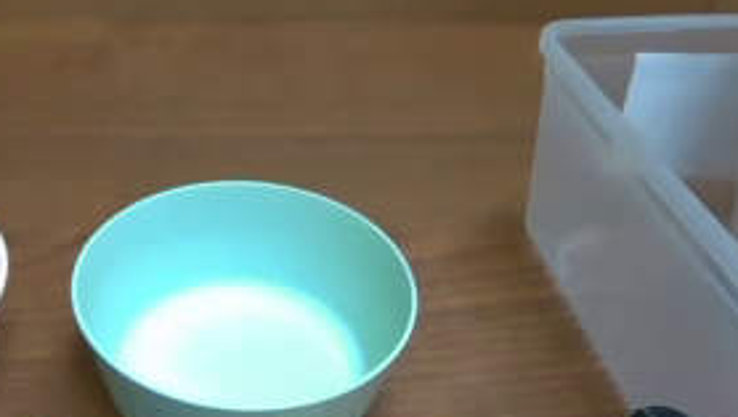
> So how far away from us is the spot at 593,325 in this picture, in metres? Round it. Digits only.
0.37
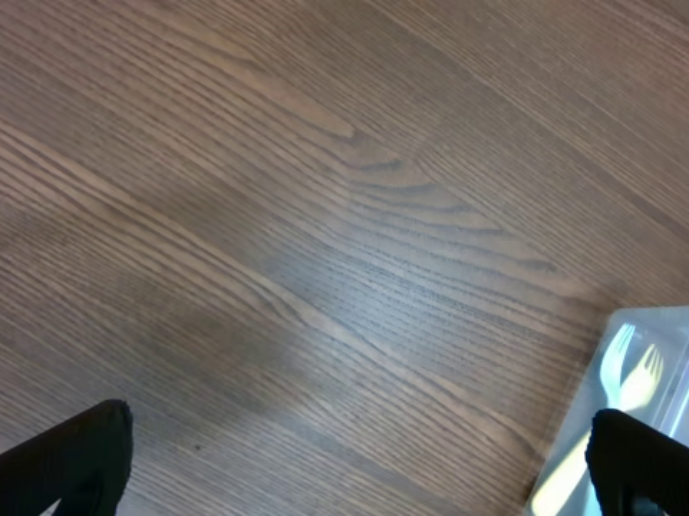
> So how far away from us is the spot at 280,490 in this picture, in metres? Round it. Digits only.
0.31
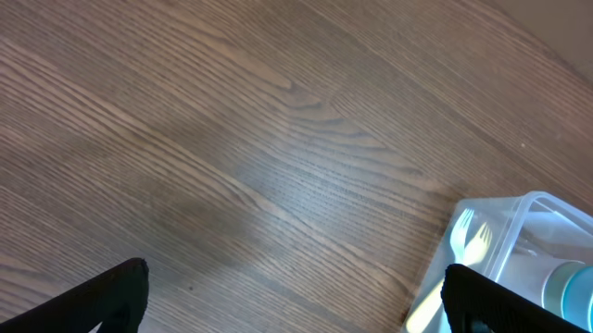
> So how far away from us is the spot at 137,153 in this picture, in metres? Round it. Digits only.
0.29
